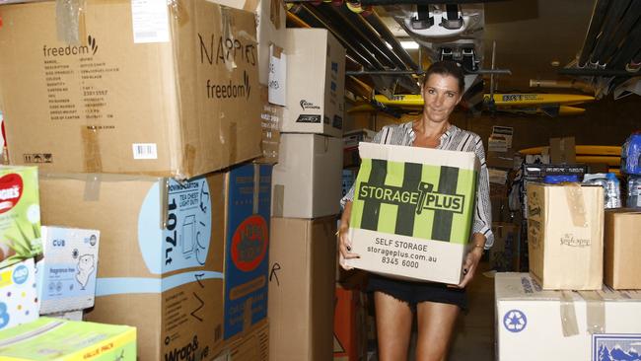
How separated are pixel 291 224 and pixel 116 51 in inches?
49.7

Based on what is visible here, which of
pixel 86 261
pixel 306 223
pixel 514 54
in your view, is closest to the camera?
pixel 86 261

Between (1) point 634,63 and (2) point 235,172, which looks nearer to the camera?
(2) point 235,172

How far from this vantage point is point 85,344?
117 cm

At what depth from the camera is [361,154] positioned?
2.07 metres

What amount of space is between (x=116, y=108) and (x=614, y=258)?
1.48 metres

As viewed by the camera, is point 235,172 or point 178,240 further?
point 235,172

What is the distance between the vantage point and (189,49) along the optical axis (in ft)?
5.79

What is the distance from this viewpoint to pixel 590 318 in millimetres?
1679

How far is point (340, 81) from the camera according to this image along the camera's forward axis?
10.1 ft

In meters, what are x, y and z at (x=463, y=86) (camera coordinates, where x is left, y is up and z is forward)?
(-0.53, 0.35, 2.29)

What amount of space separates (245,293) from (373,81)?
3117 mm

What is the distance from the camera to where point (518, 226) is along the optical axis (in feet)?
25.5

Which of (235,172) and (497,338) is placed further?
(235,172)

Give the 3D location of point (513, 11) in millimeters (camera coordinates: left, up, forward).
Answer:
(-1604, 1407, 5188)

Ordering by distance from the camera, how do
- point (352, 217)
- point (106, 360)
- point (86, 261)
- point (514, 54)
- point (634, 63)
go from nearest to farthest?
1. point (106, 360)
2. point (86, 261)
3. point (352, 217)
4. point (634, 63)
5. point (514, 54)

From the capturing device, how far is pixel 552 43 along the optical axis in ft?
21.7

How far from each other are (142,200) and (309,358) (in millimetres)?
1324

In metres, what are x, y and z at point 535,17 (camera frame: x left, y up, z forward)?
(-1.91, 1.44, 5.51)

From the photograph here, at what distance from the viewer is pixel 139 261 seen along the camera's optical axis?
1729mm

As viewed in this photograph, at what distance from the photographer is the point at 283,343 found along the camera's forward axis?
2756mm

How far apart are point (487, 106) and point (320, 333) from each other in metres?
5.15

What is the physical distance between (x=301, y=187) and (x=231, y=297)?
27.6 inches
